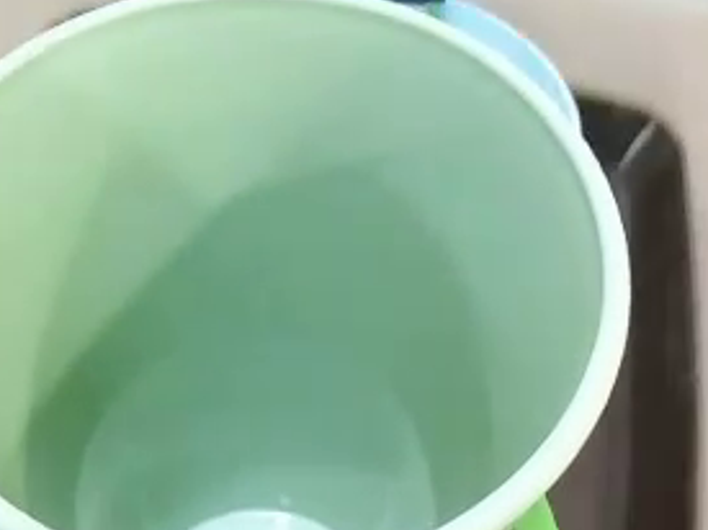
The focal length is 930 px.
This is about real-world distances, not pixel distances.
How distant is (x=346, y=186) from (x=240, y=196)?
17 millimetres

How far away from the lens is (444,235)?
13.6 centimetres

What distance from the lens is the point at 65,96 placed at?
12.0 cm

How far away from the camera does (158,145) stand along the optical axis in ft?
0.440

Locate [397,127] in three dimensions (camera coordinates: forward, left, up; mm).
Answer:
(131, -6, 19)

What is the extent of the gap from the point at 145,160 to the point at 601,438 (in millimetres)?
237

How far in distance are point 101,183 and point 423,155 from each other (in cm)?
4.7

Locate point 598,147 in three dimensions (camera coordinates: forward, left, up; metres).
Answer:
(0.409, -0.111, 0.051)

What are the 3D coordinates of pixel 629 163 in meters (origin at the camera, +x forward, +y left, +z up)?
(0.402, -0.123, 0.044)

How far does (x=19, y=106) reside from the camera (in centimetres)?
11.4

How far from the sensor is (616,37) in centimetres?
47.5

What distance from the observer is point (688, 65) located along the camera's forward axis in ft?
1.531

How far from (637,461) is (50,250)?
0.805ft

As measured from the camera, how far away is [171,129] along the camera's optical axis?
0.133 metres

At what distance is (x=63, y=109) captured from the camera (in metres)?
0.120

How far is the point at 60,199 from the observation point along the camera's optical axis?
12.7 cm
